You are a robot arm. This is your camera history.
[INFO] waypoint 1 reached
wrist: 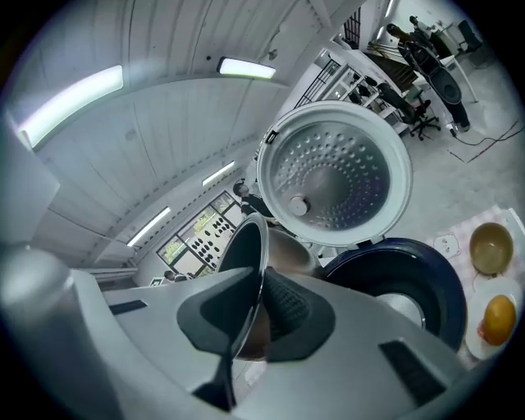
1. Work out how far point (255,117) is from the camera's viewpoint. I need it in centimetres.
311 cm
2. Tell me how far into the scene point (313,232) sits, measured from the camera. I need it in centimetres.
27 cm
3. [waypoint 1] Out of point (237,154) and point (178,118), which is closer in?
Point (178,118)
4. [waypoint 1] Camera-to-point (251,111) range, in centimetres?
267 cm
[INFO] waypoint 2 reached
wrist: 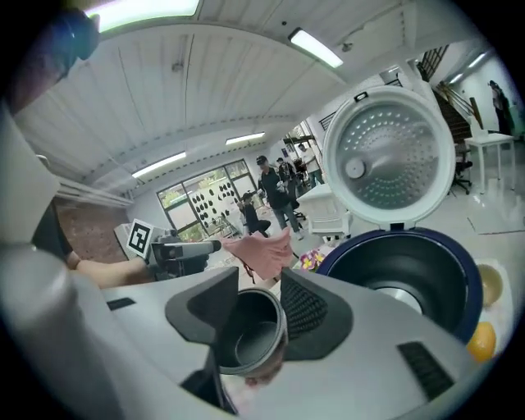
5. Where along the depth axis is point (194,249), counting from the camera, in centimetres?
20 cm
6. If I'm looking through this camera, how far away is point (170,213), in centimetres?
361 cm
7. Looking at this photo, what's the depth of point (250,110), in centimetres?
244 cm
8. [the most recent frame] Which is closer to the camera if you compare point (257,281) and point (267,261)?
Point (267,261)
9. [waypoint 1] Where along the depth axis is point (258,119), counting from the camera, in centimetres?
331 cm
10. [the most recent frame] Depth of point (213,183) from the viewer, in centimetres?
438 cm
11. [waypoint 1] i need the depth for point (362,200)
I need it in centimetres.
17 cm
